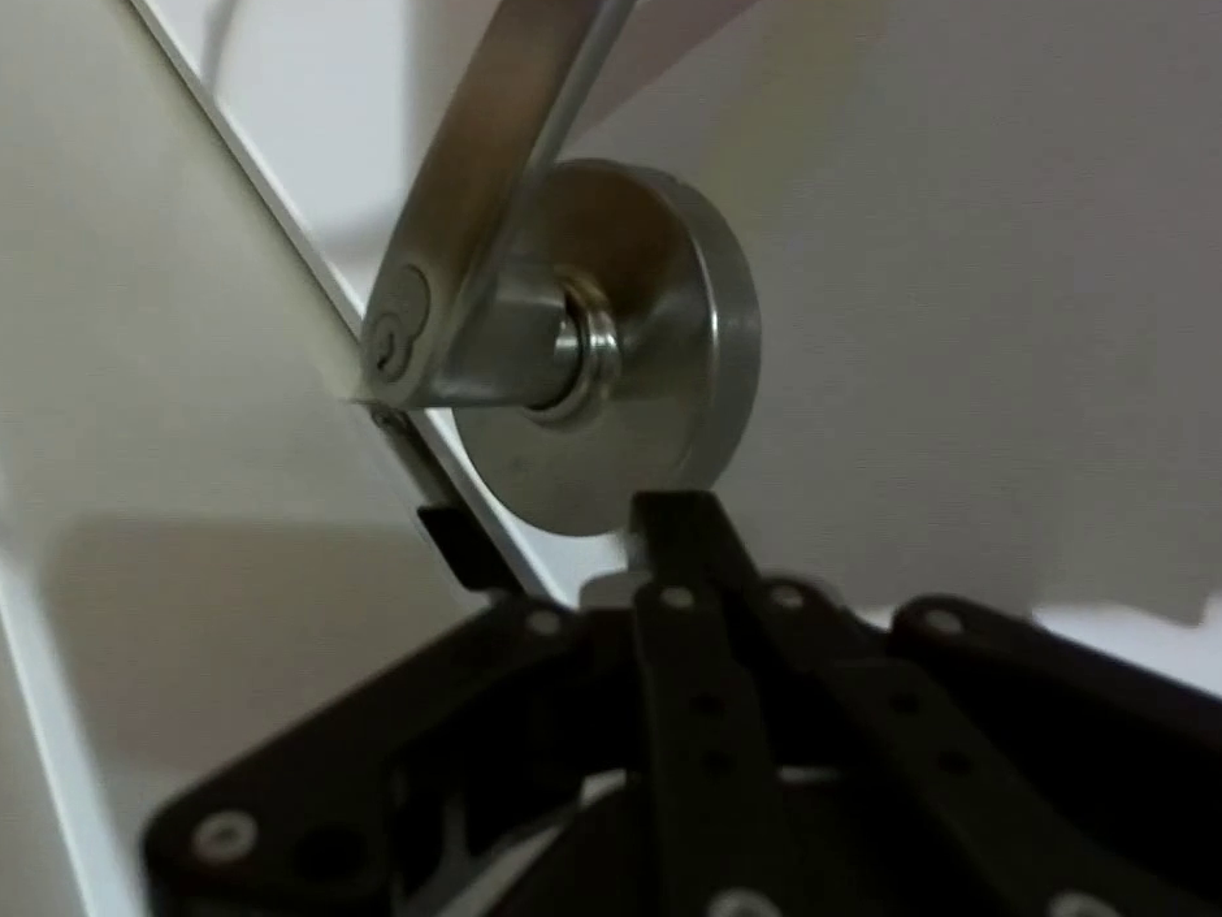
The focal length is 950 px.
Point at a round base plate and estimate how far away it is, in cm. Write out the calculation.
Position in the image: (632, 357)
Edge pixels: (559, 532), (685, 184)
Size in pixels = sqrt((685 - 559)^2 + (532 - 184)^2) = 370 px
Physical size: about 8.7 cm
Depth = focal length * physical size / size in pixels = 950 * 8.7 / 370 = 22.3 cm
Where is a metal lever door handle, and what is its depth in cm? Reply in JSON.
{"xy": [493, 202], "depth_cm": 17.2}
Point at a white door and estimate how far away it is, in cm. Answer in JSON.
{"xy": [960, 370], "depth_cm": 17.6}
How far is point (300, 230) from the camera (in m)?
0.34
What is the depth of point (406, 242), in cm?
18.7
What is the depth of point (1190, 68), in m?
0.15
